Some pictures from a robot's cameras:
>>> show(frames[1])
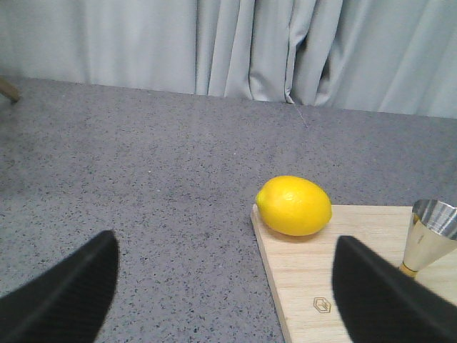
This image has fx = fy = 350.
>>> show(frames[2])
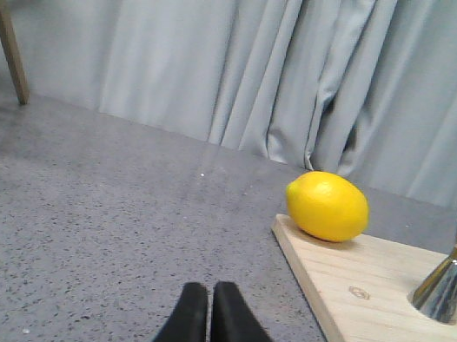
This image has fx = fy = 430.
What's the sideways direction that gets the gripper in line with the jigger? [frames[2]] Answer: right
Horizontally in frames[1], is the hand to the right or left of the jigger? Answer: left
